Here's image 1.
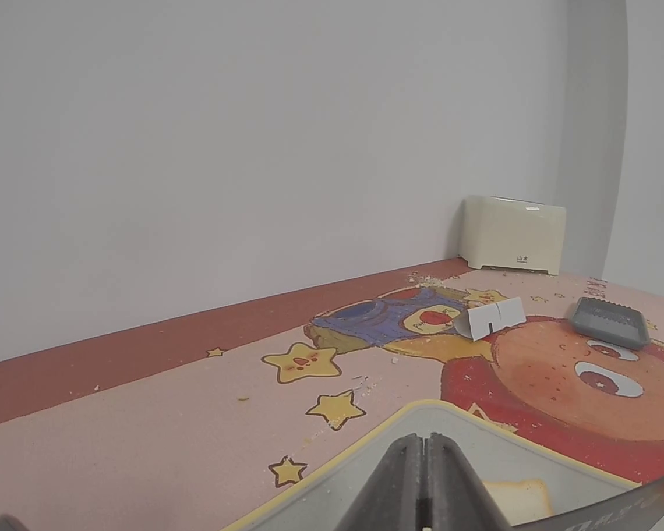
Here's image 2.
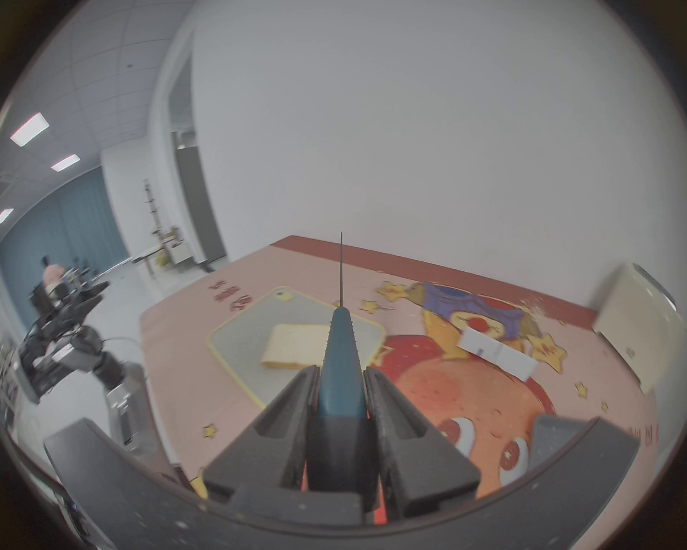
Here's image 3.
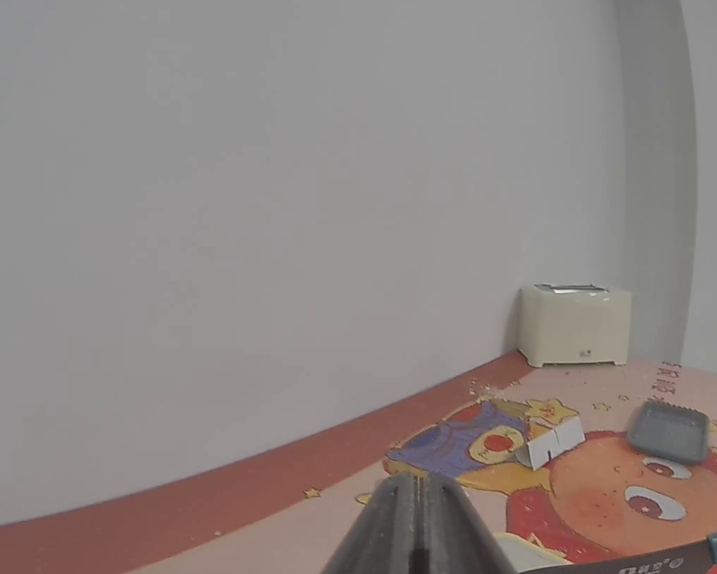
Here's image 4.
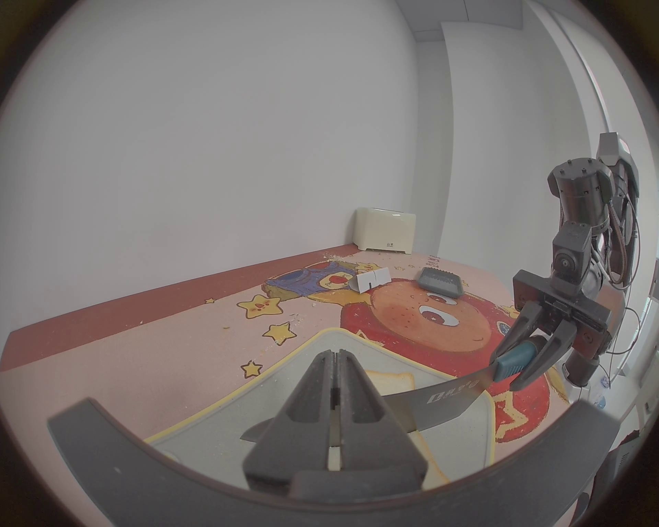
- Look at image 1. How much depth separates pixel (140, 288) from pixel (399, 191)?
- 21.9 centimetres farther.
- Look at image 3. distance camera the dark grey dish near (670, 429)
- Somewhere near 38.4 centimetres.
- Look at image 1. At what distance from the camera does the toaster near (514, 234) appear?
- Maybe 56.8 centimetres.
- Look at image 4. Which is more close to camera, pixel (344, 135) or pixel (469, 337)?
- Pretty sure it's pixel (469, 337).
